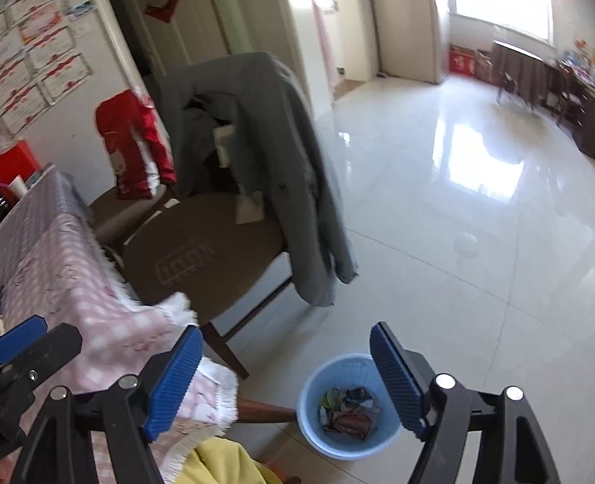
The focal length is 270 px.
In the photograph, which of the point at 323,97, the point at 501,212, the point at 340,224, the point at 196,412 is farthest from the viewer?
the point at 323,97

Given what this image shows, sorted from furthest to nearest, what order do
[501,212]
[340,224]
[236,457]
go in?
[501,212], [340,224], [236,457]

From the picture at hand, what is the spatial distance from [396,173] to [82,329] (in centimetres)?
145.6

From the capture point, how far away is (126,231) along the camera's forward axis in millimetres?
801

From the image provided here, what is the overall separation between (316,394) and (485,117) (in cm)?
249.6

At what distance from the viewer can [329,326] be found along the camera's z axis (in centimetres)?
86.5

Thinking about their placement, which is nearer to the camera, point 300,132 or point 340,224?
point 300,132

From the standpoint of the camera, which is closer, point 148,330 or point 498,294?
point 148,330

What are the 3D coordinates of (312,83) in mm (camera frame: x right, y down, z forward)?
(126, -1179, 1719)

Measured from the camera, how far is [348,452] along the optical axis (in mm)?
429

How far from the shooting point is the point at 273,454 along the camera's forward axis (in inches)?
23.95

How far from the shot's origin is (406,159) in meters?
1.42

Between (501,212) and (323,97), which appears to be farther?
(323,97)

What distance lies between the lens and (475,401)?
0.06 meters

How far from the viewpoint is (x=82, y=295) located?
191 millimetres

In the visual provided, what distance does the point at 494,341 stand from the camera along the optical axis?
0.69 m

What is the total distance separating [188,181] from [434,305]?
3.091 ft

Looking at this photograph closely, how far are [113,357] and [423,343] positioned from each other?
2.807 feet

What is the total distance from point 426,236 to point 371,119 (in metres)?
1.18

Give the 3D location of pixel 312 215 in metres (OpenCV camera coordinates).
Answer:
(0.030, -0.051, 0.512)

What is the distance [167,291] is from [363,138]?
154.3 cm

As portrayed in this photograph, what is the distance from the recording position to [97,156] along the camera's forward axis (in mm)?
1096

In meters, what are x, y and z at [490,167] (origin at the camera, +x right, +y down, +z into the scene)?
(1.205, -0.485, 1.287)
